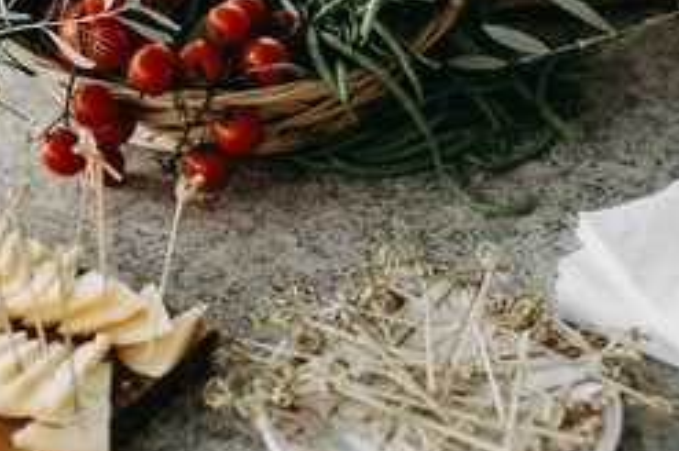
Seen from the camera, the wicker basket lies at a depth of 5.0 feet.
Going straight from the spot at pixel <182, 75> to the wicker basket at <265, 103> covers 0.2 feet.
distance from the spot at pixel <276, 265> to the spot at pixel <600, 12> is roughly 1.4 feet
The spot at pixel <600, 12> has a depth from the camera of 5.9 feet.
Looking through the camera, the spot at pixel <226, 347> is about 4.7 feet away.
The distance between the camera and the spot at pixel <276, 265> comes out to 5.0 feet.
